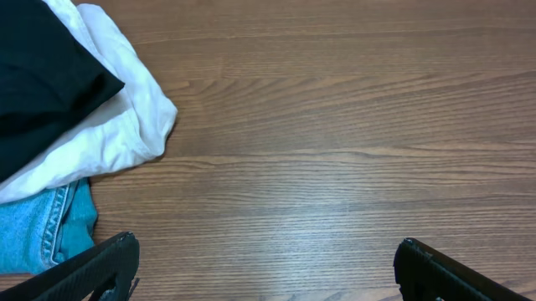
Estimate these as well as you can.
**Left or right: where is the blue cloth at column 47, row 221 relative to the jaws? Use a full sentence.**
In the photo, the blue cloth at column 47, row 221 is found to the left of the gripper.

**From the camera, how far is the blue cloth at column 47, row 221, in metres? Use a full sentence.**
By my estimate, the blue cloth at column 47, row 221 is 0.27 m from the camera.

**how far forward along the gripper's axis is the black garment at column 59, row 84 relative to the finger tips
Give it in metres. Use a full sentence.**
Along the gripper's pointing direction, the black garment at column 59, row 84 lies ahead of the fingertips by 0.17 m.

**sideways move needed to align with the black garment at column 59, row 84, in metres? Use a full sentence.**
Compared with the fingertips, the black garment at column 59, row 84 sits off to the side by 0.19 m to the left.

**How much up or down, in gripper terms, separates the jaws' aim from the black garment at column 59, row 84, in metres? Use a full sentence.**
To bring the jaws onto the black garment at column 59, row 84 vertically in the wrist view, the gripper should travel 0.02 m up.

